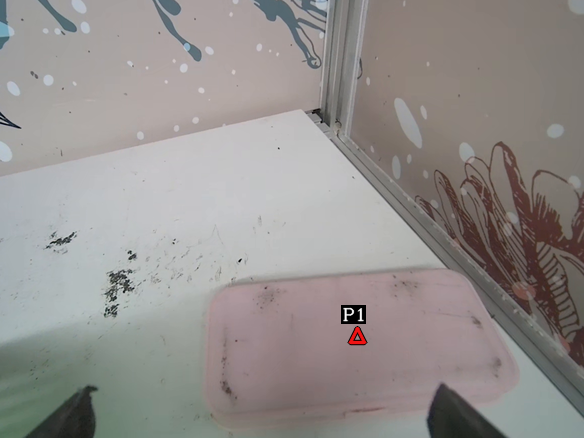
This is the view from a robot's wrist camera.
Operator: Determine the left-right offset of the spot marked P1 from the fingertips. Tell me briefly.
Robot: From here, 6.6 centimetres to the right.
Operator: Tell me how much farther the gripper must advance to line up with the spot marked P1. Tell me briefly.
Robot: The spot marked P1 is 11.0 centimetres ahead.
